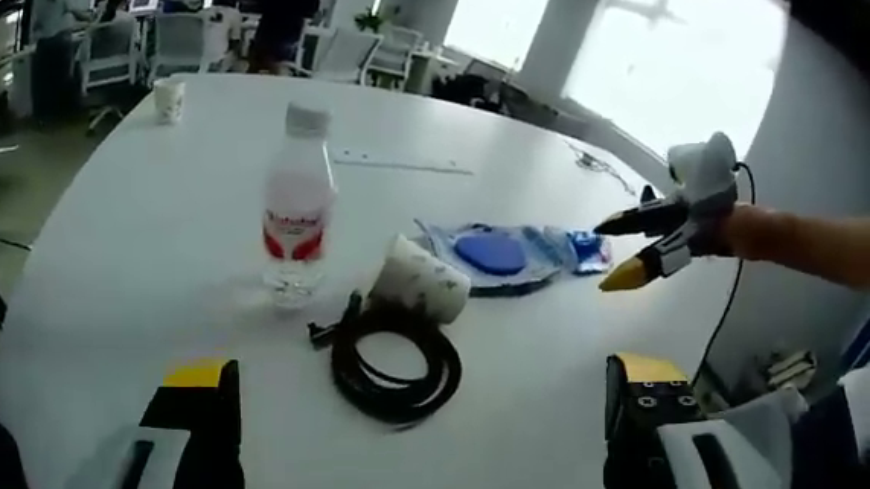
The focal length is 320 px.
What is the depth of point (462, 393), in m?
0.253
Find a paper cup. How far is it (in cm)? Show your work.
Location: (415, 281)
Edge pixels: (383, 265), (465, 302)
Size in pixels = sqrt((465 - 383)^2 + (302 - 265)^2) = 90 px
Real size: about 8.1 cm
Depth = focal length * real size / size in pixels = 320 * 8.1 / 90 = 28.8 cm
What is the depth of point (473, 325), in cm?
32.2
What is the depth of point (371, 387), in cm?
22.3
